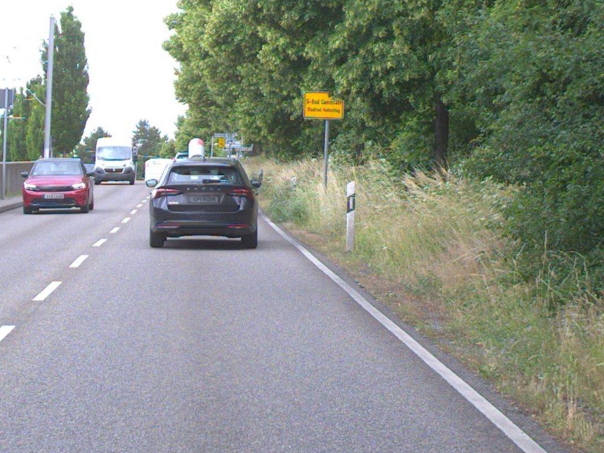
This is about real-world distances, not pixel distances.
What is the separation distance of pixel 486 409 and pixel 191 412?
1.81 m

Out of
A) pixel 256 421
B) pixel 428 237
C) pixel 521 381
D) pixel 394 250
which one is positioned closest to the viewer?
pixel 256 421

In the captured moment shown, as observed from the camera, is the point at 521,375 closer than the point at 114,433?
No

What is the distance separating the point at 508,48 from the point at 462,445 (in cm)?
660

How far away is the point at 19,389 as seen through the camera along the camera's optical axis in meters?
12.8

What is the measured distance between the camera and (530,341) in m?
14.3

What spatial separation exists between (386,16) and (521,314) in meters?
17.9

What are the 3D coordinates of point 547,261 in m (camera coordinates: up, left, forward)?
(-0.28, -2.00, 16.00)

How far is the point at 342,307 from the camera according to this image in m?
19.8

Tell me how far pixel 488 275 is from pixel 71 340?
18.4ft

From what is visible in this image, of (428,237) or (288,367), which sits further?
(428,237)

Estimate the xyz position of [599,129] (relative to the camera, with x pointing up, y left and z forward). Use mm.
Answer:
(878, -2695, 17863)

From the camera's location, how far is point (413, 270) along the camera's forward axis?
25381 millimetres

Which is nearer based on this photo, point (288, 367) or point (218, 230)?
point (288, 367)

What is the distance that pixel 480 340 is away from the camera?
54.0ft

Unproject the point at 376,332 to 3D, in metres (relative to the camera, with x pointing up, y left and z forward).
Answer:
(-0.92, -0.66, 17.20)

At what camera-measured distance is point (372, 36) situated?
34.4 meters

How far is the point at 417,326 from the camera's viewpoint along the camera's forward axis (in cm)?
1784

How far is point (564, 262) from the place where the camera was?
18.6 metres

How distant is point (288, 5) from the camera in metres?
35.7

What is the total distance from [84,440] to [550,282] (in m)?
6.44

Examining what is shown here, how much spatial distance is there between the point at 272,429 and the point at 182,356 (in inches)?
153

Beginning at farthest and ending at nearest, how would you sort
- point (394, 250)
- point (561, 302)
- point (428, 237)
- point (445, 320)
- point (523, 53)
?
point (394, 250) > point (428, 237) > point (445, 320) > point (523, 53) > point (561, 302)
